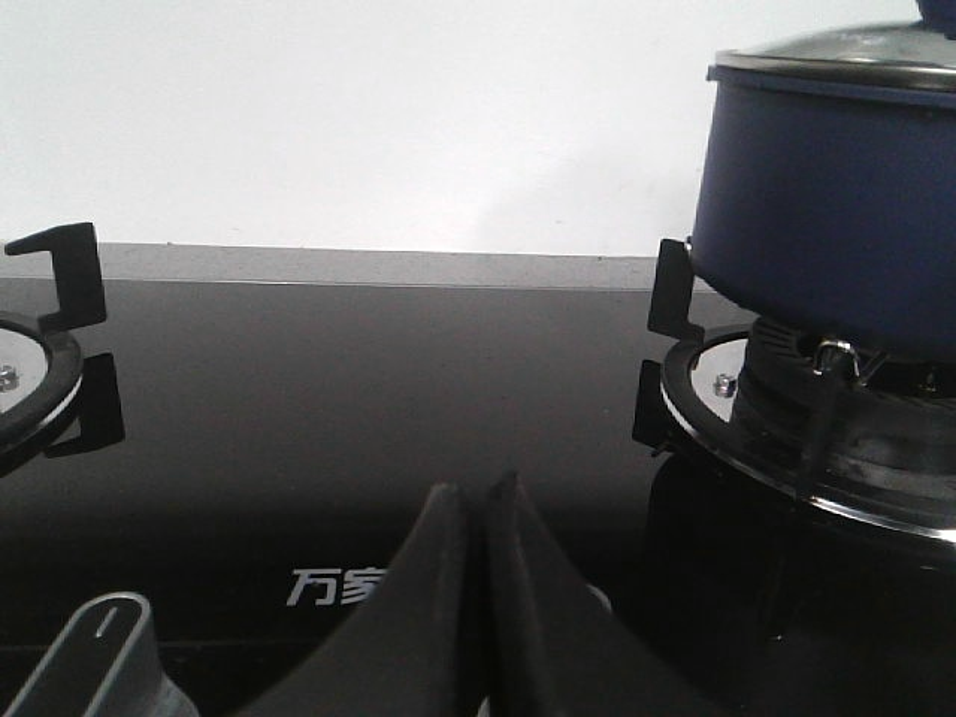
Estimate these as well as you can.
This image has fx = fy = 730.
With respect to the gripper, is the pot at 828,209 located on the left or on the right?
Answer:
right
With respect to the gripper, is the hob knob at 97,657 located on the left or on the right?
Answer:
left
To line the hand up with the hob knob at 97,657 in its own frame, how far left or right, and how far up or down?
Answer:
left: 7.6cm; down: 4.2cm
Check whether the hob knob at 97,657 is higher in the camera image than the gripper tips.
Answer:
no
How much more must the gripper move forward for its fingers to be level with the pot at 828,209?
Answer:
14.5cm
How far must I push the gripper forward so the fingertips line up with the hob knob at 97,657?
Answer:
2.0cm
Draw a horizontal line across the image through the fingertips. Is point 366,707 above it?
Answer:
no
